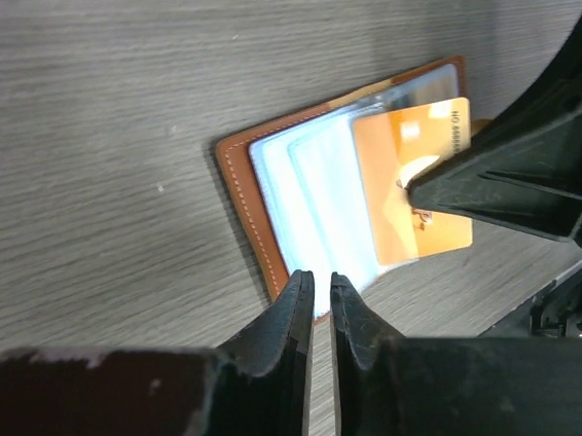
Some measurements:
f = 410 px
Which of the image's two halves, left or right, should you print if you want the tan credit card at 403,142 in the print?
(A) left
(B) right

B

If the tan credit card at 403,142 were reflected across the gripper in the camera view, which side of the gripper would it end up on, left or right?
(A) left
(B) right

A

